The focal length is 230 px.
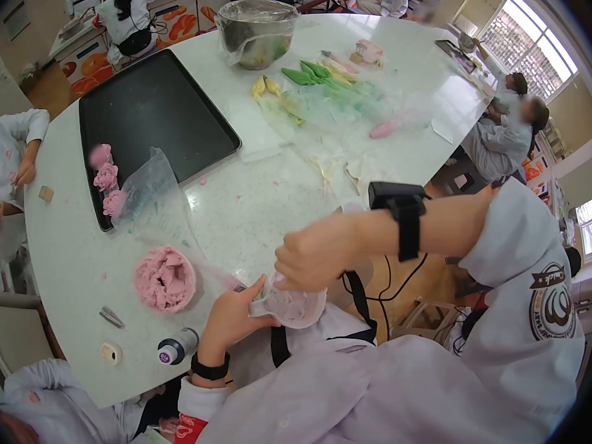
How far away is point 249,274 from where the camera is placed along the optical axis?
17.22 inches

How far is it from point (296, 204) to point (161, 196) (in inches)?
11.18

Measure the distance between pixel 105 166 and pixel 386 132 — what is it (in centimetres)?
76.2

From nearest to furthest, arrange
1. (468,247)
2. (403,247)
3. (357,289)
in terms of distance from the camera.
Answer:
(468,247), (403,247), (357,289)

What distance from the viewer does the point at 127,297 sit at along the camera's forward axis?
0.37 meters

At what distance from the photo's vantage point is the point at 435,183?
5.778ft

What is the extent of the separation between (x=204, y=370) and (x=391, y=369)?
0.25 meters

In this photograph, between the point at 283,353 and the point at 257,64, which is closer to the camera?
the point at 283,353

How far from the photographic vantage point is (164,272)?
34.3 cm

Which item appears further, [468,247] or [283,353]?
[283,353]

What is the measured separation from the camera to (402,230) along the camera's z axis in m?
0.20

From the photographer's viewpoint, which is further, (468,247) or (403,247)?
(403,247)

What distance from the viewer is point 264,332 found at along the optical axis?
459 millimetres

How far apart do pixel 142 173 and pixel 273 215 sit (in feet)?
0.93

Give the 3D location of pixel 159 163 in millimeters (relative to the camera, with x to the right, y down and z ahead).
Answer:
(-275, -118, 393)

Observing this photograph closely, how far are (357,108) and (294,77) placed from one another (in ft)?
0.70

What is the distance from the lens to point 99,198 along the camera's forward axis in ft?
1.26

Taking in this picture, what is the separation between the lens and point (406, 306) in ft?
4.51

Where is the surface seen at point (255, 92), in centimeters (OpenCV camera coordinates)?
(-10.6, -35.6, 54.8)

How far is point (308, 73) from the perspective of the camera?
2.030 feet

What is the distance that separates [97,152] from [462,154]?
7.047ft

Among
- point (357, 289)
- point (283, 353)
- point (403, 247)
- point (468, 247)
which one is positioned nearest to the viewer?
point (468, 247)

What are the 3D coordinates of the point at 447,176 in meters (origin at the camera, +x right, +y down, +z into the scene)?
(1.296, -0.369, 1.596)
